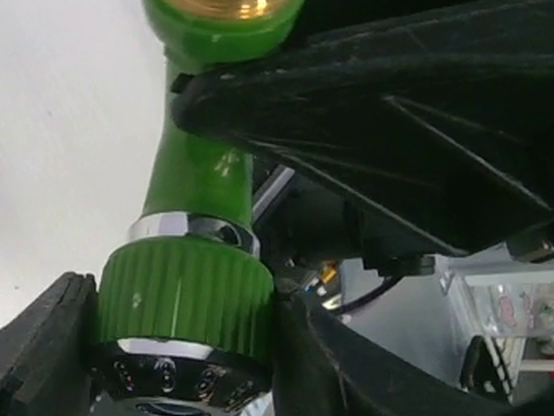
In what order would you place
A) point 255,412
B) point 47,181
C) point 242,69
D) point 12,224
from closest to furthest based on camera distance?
1. point 242,69
2. point 12,224
3. point 47,181
4. point 255,412

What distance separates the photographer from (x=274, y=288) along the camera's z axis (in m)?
0.134

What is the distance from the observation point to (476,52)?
0.345 ft

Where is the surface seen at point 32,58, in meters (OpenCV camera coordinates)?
(-0.141, -0.087, 0.350)

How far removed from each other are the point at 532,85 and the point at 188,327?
7.4cm

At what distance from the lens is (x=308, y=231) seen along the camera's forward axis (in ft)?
1.718

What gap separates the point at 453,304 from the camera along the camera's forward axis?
0.863 metres

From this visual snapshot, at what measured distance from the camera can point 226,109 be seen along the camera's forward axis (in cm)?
10.9

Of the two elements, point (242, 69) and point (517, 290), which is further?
point (517, 290)

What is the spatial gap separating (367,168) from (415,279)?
2.160ft

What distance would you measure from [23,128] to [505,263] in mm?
673

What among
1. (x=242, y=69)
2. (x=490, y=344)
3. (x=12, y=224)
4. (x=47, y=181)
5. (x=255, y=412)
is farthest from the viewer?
(x=490, y=344)

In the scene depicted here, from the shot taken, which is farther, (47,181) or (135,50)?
(135,50)

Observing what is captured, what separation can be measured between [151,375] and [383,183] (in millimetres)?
62

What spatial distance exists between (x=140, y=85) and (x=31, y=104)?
0.311ft

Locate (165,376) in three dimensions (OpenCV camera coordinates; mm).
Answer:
(-22, 33, 122)

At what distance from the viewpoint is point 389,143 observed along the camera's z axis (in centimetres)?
12.4

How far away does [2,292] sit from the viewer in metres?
0.315

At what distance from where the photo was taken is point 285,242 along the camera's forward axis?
0.530 meters

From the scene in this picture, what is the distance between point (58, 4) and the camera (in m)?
0.370

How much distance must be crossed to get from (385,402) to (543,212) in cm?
7.4

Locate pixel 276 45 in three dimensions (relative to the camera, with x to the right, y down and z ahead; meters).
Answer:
(0.000, -0.028, 0.108)

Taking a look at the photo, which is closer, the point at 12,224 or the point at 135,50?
the point at 12,224
